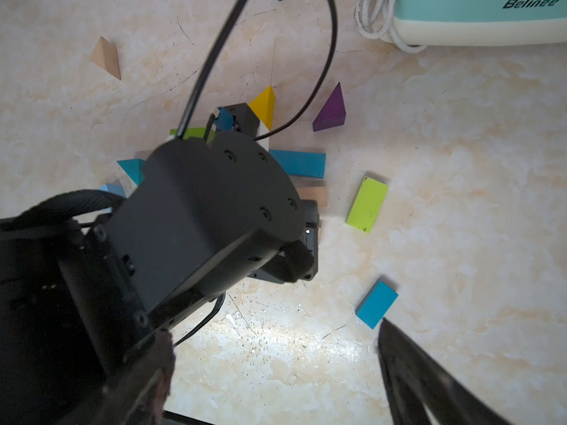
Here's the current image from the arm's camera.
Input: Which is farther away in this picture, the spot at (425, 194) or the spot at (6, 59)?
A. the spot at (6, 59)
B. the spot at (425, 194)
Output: A.
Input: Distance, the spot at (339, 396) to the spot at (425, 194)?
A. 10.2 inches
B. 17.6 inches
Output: A.
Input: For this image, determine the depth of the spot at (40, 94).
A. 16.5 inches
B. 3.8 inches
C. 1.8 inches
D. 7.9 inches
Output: A.
